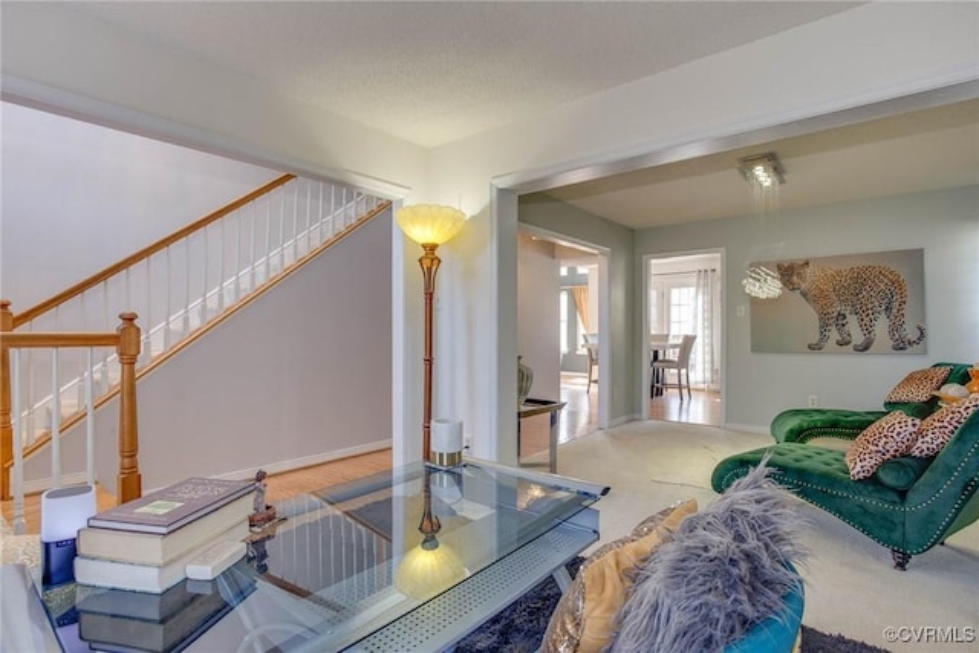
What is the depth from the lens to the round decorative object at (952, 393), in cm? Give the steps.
Edge pixels: (938, 399), (965, 387)
Actual span across the line of sight ≈ 20.6 cm
Span in pixels = √((965 − 938)² + (399 − 387)²) = 30 px
Focal length ≈ 480 px
Distance = focal length × actual span ÷ span in pixels = 480 × 20.6 ÷ 30 = 329.6 cm
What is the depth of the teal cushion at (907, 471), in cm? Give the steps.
Edge pixels: (875, 478), (933, 457)
Actual span across the line of sight ≈ 29.1 cm
Span in pixels = √((933 − 875)² + (478 − 457)²) = 62 px
Distance = focal length × actual span ÷ span in pixels = 480 × 29.1 ÷ 62 = 225.3 cm
